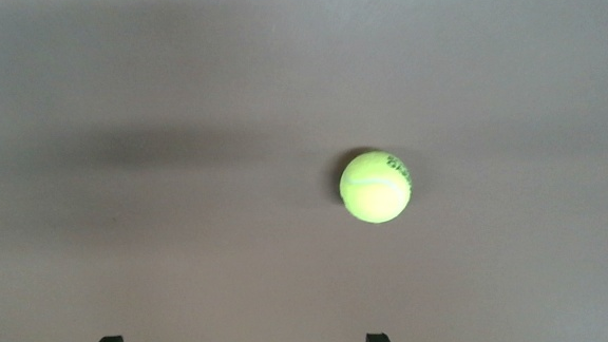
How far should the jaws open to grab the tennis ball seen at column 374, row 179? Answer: 6.4 cm.
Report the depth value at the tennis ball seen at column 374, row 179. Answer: 36.9 cm.
